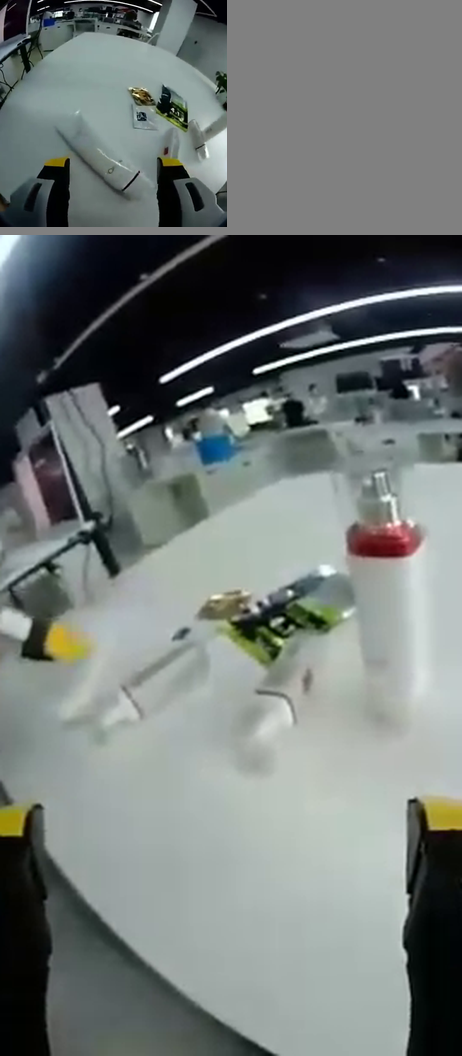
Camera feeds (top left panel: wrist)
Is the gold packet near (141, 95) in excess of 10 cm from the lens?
yes
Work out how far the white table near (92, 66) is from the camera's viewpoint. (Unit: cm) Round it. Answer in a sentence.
That's 31 cm.
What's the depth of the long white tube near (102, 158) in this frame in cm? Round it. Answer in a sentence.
That's 14 cm.
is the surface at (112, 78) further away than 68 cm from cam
no
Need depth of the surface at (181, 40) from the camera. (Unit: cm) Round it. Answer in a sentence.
The depth is 170 cm.
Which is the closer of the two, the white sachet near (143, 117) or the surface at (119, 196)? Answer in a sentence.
The surface at (119, 196) is in front.
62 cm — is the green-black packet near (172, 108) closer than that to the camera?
yes
